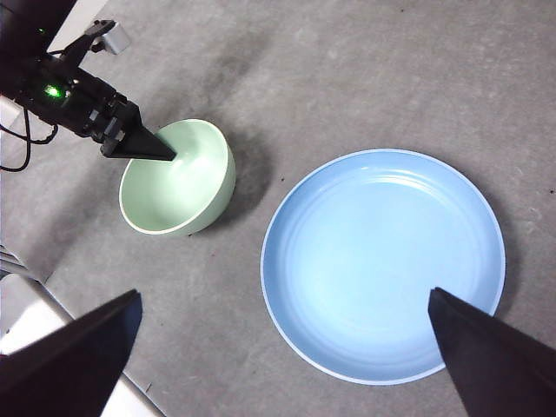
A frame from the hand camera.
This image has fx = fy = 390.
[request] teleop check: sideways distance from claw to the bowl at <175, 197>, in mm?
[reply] left: 128 millimetres
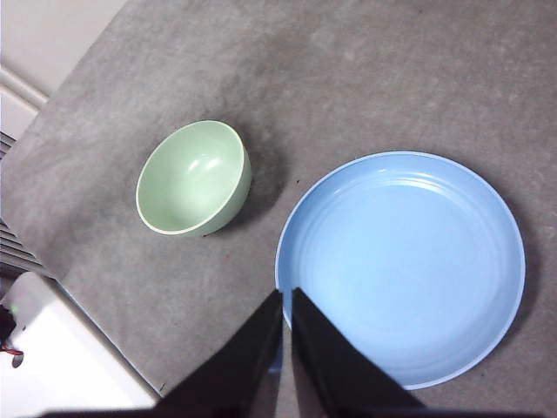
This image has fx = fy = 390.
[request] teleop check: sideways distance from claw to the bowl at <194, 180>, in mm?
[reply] left: 109 millimetres
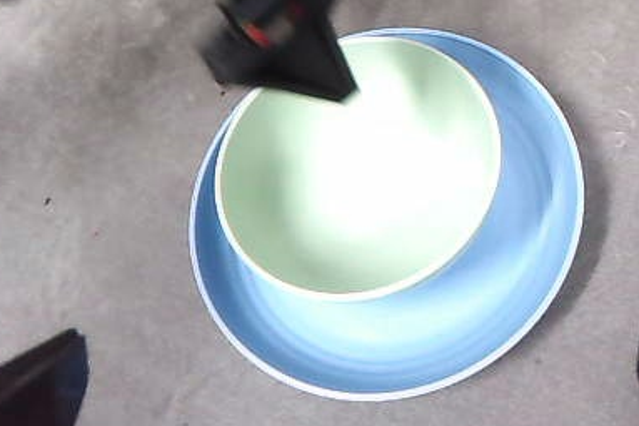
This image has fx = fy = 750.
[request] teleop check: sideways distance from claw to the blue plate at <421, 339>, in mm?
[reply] right: 28 millimetres
